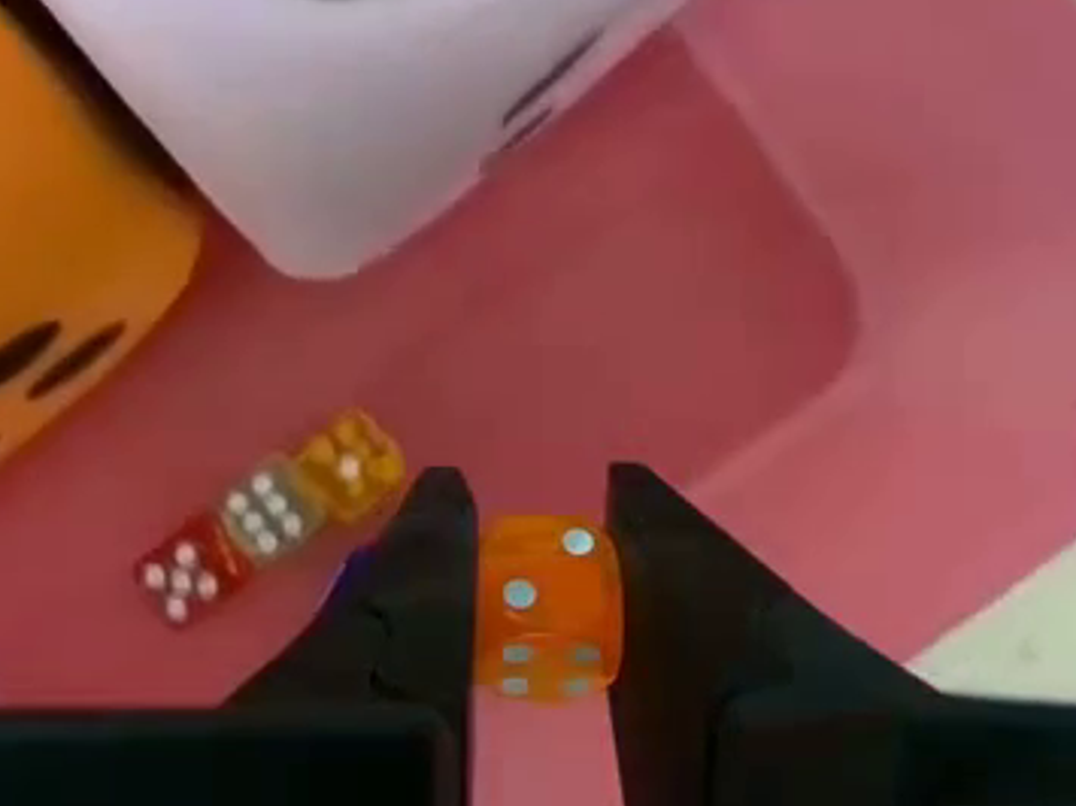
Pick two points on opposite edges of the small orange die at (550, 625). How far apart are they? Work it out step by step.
Real size ≈ 1.9 cm
Opposite edges: (550, 516), (550, 701)
Apparent size = 701 − 516 = 185 px
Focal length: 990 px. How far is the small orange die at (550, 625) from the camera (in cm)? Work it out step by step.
Depth = focal length × real size / apparent size = 990 × 1.9 / 185 = 10.2 cm
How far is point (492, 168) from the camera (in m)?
0.17
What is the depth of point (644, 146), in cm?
17.2
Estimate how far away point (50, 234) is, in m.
0.10
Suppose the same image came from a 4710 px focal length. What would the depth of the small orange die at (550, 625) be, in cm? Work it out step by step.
Depth = focal length × real size / apparent size = 4710 × 1.9 / 185 = 48.4 cm
